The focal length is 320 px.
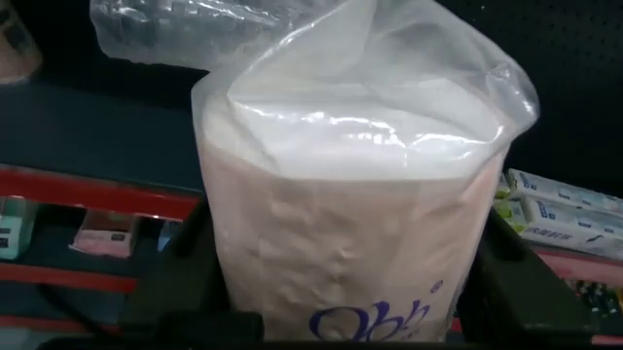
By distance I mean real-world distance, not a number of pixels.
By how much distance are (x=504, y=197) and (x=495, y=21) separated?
296 mm

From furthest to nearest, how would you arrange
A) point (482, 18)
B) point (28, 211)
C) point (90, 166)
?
point (28, 211) → point (482, 18) → point (90, 166)

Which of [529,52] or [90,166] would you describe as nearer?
[90,166]

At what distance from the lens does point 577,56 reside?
56.0cm

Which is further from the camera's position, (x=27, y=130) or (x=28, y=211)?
(x=28, y=211)

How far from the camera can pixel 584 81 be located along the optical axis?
58.3 cm

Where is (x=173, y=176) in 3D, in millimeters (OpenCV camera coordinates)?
(-170, 0, 404)

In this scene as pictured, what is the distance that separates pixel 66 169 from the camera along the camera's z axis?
1.251 feet

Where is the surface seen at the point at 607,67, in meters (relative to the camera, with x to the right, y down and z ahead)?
(0.536, -0.196, 0.572)

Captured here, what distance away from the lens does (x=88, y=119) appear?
42.7 cm

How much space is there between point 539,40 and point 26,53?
788 millimetres

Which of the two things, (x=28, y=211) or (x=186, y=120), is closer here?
(x=186, y=120)

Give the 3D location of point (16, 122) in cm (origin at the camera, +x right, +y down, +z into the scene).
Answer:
(-36.9, -6.8, 40.4)

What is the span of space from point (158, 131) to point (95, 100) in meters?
0.10

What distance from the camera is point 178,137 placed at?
0.44 meters

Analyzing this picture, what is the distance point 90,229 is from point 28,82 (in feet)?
1.28

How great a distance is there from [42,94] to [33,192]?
5.71 inches

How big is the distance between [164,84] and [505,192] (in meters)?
0.52

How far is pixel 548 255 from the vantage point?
456 millimetres

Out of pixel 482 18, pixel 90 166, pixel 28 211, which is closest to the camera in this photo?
pixel 90 166

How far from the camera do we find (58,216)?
0.75 metres

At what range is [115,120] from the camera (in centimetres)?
43.4

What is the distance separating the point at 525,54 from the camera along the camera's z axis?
0.56 meters
